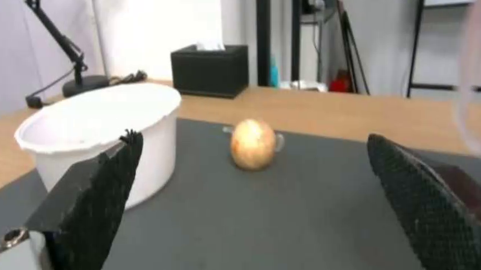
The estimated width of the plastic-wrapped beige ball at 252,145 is 0.077 meters.
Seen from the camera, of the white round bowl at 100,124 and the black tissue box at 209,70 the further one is the black tissue box.
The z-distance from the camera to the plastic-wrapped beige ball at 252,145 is 0.429 meters.
